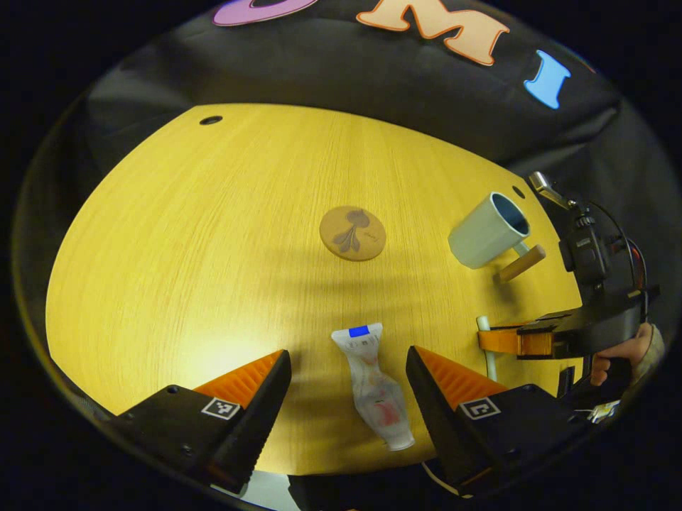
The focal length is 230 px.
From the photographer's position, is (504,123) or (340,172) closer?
(340,172)

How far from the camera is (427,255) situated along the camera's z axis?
0.890 ft

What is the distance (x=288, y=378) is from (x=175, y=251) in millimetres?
188

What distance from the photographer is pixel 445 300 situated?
24.1cm

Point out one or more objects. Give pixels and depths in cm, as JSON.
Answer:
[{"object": "toothpaste", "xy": [373, 387], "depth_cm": 16.2}]

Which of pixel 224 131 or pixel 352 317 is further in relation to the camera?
pixel 224 131

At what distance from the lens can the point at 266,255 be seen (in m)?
0.224

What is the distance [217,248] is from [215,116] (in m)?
0.403

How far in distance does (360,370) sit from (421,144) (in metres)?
0.540

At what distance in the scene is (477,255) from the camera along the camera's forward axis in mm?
254

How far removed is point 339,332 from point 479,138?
0.683m

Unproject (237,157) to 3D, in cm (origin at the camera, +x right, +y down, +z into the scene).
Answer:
(-16.2, -17.5, 29.9)

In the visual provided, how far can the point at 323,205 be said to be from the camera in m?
0.280

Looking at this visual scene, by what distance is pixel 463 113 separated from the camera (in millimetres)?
424

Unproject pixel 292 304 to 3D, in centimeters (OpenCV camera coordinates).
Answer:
(-4.5, 5.1, 20.1)

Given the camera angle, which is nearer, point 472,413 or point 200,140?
point 472,413

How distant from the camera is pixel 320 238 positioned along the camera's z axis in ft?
0.820

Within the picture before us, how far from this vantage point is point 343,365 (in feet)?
0.590
